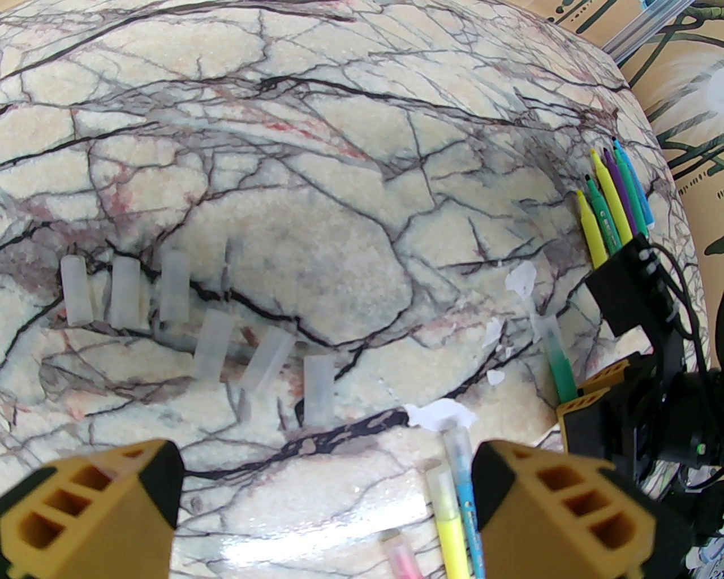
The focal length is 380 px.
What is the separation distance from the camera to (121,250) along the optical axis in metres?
0.185

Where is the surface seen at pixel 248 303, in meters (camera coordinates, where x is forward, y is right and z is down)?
(0.197, -0.042, 0.013)

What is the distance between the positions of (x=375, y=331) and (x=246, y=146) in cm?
13.4

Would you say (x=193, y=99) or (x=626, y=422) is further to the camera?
(x=193, y=99)

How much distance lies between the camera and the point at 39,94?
7.33 inches

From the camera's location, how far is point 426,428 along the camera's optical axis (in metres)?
0.205

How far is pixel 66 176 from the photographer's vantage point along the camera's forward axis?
18.3 cm

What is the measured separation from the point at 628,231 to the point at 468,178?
0.210 meters

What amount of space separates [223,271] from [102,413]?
0.341 ft

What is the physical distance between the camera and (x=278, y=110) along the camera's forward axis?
8.97 inches

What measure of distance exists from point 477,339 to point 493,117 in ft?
0.628

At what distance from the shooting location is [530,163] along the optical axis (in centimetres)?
28.0

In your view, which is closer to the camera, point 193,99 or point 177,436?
point 177,436

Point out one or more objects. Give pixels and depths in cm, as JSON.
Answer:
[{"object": "worktop", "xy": [339, 170], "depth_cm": 22.8}]

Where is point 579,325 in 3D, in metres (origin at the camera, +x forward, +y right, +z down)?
(0.256, 0.206, 0.039)

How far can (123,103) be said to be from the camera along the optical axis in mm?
202

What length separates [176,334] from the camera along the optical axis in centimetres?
18.4
